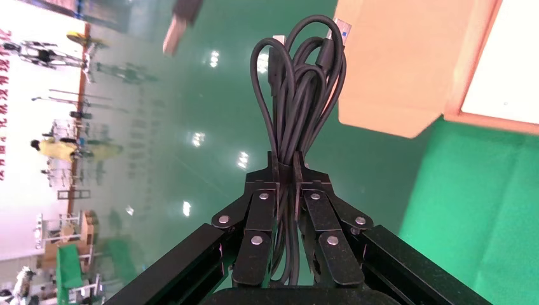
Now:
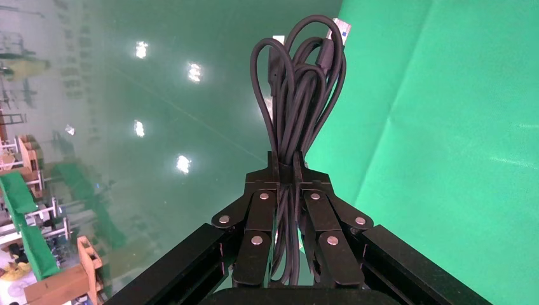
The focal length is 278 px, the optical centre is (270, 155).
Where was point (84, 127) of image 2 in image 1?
[140, 205]
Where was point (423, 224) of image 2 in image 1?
out of view
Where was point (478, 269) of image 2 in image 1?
out of view
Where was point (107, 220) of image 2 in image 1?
hidden
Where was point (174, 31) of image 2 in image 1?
[244, 142]
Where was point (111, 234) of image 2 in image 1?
out of view
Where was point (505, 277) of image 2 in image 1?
out of view
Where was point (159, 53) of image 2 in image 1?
[227, 156]
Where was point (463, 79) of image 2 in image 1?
out of view
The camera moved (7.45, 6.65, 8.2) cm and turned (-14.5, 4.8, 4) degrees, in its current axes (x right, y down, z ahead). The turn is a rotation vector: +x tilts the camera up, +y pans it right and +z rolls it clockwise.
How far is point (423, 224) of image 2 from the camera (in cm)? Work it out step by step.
Match in image 1: out of view, so can't triangulate
Depth by eye: about 37.3 cm
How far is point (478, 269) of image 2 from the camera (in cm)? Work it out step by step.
Match in image 1: out of view, so can't triangulate
Depth by eye: about 34.4 cm
